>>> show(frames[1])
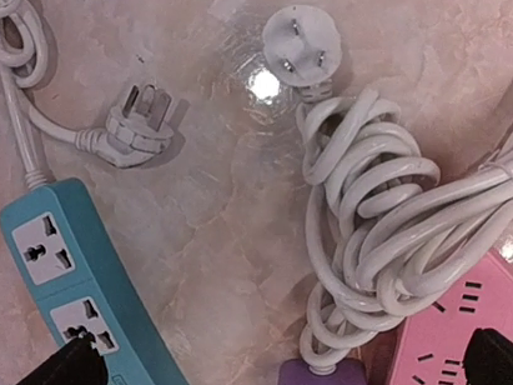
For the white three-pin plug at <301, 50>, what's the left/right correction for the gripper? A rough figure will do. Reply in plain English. 9 mm right to line up with the white three-pin plug at <301, 50>.
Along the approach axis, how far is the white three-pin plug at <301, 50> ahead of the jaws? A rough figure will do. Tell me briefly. I'd say 117 mm.
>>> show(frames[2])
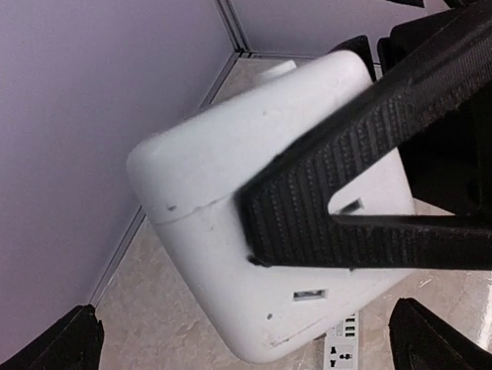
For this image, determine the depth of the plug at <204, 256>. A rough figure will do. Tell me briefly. The camera is 62 mm from the plug at <204, 256>.
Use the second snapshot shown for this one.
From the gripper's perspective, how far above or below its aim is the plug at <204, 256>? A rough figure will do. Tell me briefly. 43 mm up.
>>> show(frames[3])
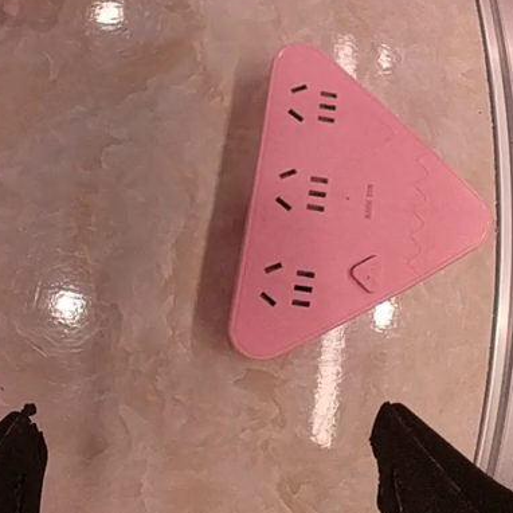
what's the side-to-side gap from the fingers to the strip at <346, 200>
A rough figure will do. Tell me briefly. 64 mm right, approximately.
